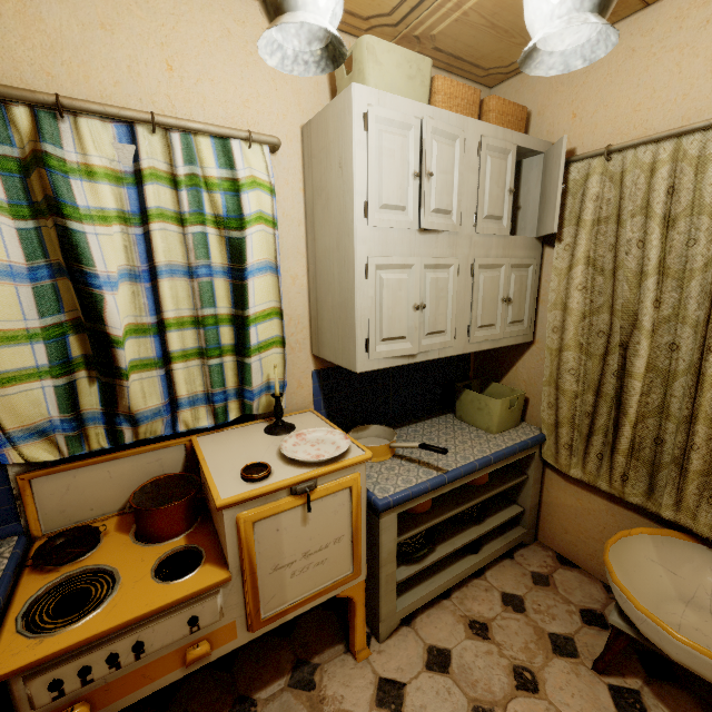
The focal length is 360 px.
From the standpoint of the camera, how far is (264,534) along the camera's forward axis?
1284mm

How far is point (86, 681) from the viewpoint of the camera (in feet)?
3.45

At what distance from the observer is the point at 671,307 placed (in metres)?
1.57

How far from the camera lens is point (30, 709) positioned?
1.00 meters

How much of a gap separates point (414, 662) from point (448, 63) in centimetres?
312

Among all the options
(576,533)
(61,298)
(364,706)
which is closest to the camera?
(61,298)

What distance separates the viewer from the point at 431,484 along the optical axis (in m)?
1.68

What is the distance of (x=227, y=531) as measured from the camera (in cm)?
122

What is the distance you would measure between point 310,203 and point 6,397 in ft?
4.72

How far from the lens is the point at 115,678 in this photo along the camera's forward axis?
3.65 feet

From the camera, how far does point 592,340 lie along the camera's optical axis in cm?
192

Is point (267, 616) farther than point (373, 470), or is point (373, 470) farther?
point (373, 470)

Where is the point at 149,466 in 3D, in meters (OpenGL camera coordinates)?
(-0.92, -0.49, -1.59)

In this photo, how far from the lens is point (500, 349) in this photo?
248 cm

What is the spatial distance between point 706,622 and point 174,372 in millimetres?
2464

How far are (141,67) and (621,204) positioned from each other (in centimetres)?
216

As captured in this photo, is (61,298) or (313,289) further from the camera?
(313,289)

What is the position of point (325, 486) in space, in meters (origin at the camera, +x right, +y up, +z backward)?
(-0.12, -0.51, -1.38)

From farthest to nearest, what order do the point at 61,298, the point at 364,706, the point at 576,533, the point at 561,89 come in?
the point at 576,533 → the point at 561,89 → the point at 364,706 → the point at 61,298

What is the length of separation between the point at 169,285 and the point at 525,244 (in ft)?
6.04

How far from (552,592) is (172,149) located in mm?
2902

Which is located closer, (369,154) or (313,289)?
(369,154)

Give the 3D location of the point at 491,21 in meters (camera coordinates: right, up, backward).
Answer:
(0.64, 1.57, -1.67)
